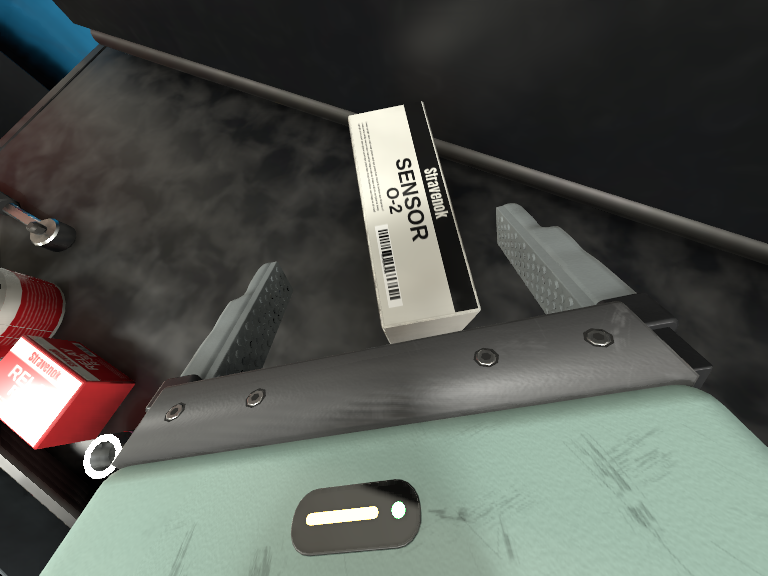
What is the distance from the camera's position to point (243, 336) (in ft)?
0.37

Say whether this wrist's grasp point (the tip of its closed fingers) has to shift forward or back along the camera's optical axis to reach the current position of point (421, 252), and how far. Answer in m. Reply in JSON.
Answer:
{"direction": "forward", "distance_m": 0.069}

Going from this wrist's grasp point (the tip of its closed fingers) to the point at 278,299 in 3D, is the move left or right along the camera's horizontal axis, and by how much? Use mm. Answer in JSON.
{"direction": "left", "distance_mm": 53}

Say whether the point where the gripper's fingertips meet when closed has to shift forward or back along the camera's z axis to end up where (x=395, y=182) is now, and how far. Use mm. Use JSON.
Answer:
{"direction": "forward", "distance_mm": 90}

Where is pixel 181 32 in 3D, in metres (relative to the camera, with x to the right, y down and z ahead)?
(-0.248, -0.312, 0.361)

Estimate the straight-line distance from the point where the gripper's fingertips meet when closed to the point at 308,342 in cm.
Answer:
18.2

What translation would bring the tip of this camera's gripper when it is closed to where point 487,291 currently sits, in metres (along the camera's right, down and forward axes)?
(0.104, 0.022, 0.148)

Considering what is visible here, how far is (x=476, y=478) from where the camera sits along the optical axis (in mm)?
42

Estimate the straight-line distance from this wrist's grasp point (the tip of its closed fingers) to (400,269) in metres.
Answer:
0.07

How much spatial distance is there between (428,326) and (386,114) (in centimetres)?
19.2

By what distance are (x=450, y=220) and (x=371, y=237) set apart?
62 millimetres

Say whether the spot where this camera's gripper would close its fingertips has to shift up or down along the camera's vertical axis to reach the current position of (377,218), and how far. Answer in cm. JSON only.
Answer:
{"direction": "up", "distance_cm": 3.6}

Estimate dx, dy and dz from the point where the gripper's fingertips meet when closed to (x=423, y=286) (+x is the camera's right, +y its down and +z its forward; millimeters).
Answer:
(28, 17, 60)

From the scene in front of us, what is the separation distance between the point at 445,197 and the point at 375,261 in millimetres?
76

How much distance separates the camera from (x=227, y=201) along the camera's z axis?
0.36m

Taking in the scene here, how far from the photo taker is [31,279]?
0.32 m

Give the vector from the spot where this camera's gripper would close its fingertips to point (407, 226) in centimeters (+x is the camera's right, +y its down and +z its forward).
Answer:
(1.7, -2.9, 7.7)

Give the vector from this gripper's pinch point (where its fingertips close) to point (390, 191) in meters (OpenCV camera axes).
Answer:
(0.004, -0.060, 0.088)

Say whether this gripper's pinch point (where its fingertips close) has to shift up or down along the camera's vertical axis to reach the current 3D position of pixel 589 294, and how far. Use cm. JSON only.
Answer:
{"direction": "down", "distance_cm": 2.0}

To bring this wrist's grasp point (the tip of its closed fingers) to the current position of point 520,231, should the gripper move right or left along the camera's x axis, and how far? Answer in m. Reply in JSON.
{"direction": "right", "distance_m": 0.053}
